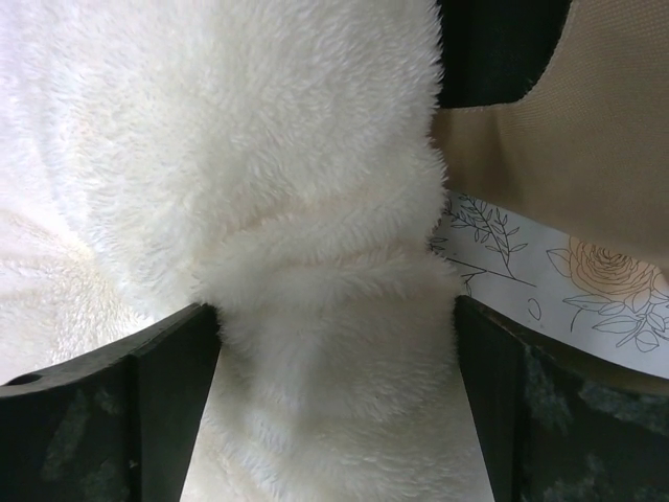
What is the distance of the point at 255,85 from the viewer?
0.386ft

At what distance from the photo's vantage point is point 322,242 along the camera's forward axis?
0.409 ft

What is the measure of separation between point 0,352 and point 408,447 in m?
0.387

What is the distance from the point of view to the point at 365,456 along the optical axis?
131mm

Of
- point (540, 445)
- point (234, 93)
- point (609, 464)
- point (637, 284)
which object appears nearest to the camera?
point (609, 464)

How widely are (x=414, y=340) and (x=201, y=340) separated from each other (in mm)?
67

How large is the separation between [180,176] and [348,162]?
0.190 feet

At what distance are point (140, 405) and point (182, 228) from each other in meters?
0.065

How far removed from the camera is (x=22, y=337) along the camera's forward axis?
348 mm

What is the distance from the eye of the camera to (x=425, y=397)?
0.129 metres

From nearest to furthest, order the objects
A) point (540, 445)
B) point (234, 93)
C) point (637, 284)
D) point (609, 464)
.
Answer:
point (609, 464), point (540, 445), point (234, 93), point (637, 284)

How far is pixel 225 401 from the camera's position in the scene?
0.140 meters

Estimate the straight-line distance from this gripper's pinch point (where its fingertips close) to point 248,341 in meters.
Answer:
0.033

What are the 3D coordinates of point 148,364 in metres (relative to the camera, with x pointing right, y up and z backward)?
(-0.044, -0.025, -0.094)

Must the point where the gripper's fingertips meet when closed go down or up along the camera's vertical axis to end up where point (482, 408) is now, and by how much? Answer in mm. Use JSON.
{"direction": "down", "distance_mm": 25}

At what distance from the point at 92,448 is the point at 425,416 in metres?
0.093

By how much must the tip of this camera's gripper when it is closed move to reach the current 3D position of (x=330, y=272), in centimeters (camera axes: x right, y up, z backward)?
(-0.1, 1.4, 2.4)

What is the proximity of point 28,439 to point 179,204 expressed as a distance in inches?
3.59

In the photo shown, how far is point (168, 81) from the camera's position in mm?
130

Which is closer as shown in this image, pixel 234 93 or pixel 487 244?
pixel 234 93

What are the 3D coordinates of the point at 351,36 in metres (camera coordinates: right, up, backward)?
(0.003, 0.059, -0.109)

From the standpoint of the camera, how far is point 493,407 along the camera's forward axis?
4.34 inches

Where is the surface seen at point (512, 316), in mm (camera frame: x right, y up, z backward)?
(87, -30, -204)

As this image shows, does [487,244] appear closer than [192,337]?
No

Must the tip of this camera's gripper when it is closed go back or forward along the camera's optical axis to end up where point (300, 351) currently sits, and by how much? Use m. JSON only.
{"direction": "back", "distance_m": 0.020}

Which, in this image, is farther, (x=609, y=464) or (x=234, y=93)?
(x=234, y=93)

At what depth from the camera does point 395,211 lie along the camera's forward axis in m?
0.123
